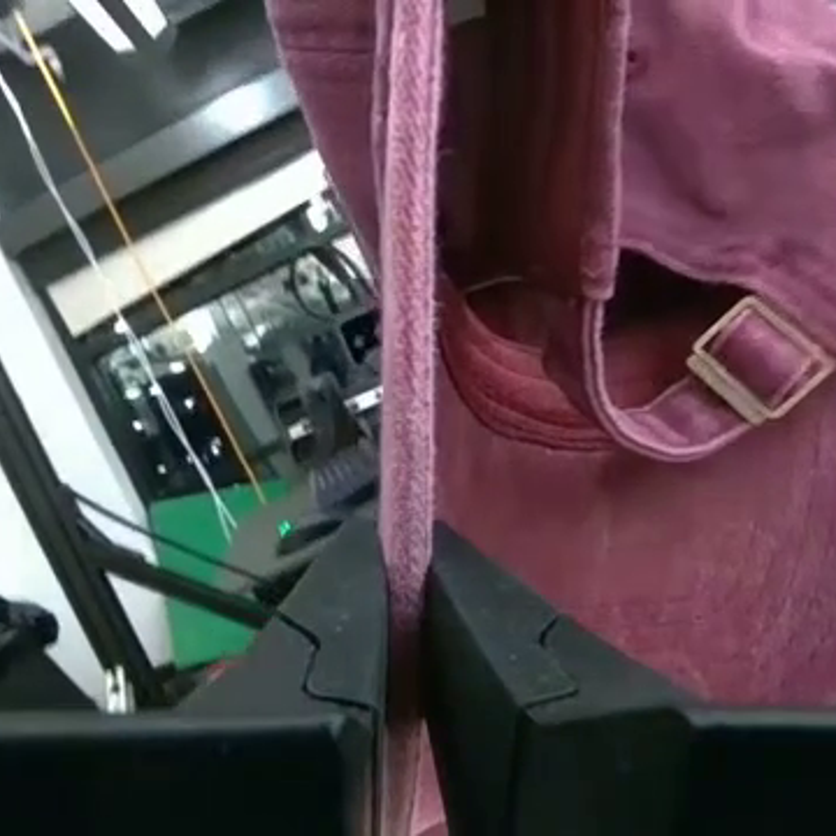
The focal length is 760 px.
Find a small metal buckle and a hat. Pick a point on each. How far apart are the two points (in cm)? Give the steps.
Small metal buckle: pixel (707, 368), depth ≈ 16.1 cm
Hat: pixel (676, 196), depth ≈ 16.4 cm
Offset in the image plane ≈ 3.8 cm
Depth offset = 16.4 − 16.1 = 0.3 cm
Total distance = √(offset in the image plane² + depth offset²) = √(3.8² + 0.3²) = 3.8 cm
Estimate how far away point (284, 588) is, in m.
1.07
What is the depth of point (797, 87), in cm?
15.8
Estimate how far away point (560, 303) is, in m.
0.15
